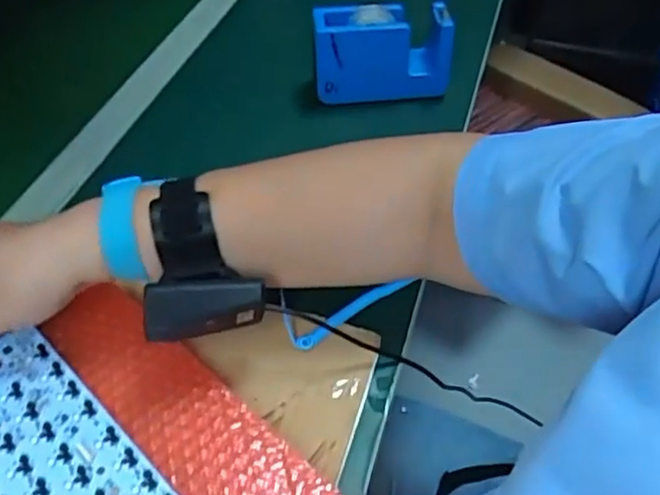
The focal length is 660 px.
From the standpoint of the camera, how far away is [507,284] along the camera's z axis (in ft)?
1.20

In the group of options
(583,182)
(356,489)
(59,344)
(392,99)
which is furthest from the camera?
(392,99)

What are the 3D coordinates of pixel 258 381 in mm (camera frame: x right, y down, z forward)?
(-46, 87, 432)

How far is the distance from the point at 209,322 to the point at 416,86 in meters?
0.35

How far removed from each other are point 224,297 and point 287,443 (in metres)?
0.10

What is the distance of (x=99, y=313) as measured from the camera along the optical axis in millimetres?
453

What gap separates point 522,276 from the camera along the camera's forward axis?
348 millimetres

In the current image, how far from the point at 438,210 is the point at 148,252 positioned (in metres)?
0.18

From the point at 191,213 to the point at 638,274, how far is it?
0.25 meters

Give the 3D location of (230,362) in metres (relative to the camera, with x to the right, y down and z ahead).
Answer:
(-0.065, 0.076, 0.439)

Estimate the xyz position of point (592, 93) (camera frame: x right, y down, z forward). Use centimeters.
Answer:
(65.0, -38.1, 158.0)

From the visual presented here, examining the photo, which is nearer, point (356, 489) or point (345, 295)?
point (356, 489)

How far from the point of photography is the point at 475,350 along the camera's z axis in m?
0.55

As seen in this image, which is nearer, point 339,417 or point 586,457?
point 586,457

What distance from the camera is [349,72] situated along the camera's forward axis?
0.61m

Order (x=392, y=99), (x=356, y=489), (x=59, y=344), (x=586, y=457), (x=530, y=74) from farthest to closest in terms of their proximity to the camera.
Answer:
(x=530, y=74) → (x=392, y=99) → (x=59, y=344) → (x=356, y=489) → (x=586, y=457)

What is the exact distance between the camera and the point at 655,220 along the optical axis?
0.28 m

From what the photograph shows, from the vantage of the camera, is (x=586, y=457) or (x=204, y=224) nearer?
(x=586, y=457)

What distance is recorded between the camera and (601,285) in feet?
0.99

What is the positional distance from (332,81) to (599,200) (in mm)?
361

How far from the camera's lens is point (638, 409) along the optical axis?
0.25 m

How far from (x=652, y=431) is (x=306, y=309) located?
260 mm

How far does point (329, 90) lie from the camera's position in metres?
0.63
